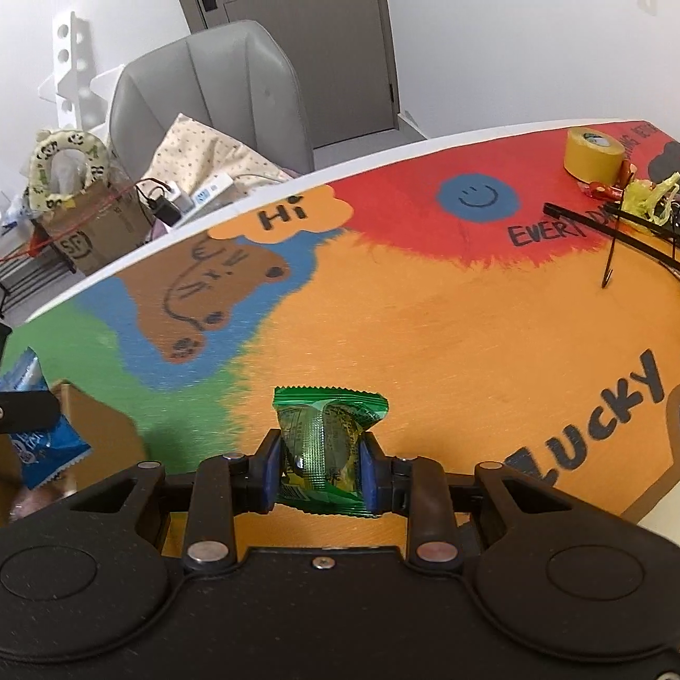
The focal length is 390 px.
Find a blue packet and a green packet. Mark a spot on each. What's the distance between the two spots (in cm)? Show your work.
Blue packet: at (46, 452), depth ≈ 14.4 cm
Green packet: at (322, 421), depth ≈ 13.0 cm
Difference in the image plane ≈ 13.1 cm
Depth difference = 14.4 − 13.0 = 1.4 cm
Straight-line distance = √(difference in the image plane² + depth difference²) = √(13.1² + 1.4²) = 13.2 cm
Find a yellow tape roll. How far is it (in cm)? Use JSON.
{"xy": [595, 157], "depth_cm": 34.2}
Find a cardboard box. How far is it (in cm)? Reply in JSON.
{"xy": [110, 232], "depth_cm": 152.3}
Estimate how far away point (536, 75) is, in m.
0.77
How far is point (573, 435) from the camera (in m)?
0.24
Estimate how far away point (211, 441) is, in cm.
29.1
